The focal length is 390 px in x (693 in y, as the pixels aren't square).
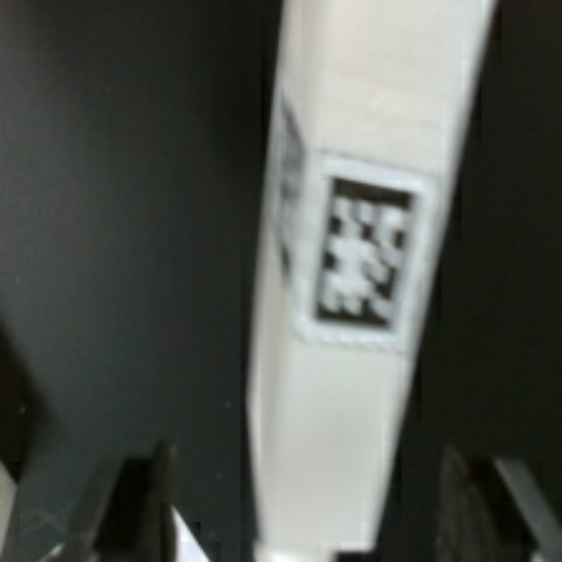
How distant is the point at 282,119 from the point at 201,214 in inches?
1.12

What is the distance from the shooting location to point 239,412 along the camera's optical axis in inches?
5.41

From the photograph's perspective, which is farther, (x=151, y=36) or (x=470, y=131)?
(x=470, y=131)

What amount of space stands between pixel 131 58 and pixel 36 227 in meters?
0.037

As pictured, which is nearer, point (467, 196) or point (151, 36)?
point (151, 36)

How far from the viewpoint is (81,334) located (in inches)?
4.56

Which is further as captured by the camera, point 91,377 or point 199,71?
point 91,377

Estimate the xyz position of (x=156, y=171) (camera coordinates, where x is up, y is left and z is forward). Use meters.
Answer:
(0.015, 0.033, 0.103)

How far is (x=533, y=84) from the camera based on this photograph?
0.375ft

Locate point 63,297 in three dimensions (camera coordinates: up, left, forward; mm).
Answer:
(-3, 61, 111)

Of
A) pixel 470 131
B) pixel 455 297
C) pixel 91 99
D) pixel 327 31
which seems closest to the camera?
pixel 327 31

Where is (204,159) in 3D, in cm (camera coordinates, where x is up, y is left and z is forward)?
(1.7, 2.1, 10.4)

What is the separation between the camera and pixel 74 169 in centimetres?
9.9

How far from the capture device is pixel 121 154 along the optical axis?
100 mm

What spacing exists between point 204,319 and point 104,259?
0.097ft

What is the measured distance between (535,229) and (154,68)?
12.3cm

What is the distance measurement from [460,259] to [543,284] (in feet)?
0.120

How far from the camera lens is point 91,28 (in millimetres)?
89

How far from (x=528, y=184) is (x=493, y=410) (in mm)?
60

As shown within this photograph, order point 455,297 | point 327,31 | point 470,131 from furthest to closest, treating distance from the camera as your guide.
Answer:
point 455,297, point 470,131, point 327,31

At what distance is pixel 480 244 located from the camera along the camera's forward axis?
0.431 feet

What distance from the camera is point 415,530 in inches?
7.17

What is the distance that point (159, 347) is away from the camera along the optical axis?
0.122 meters
